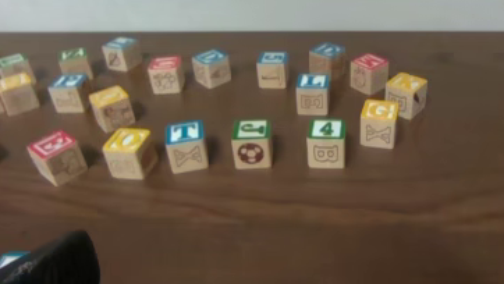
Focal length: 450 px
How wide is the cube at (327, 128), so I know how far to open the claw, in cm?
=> 2.9 cm.
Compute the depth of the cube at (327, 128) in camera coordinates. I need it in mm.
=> 372 mm.
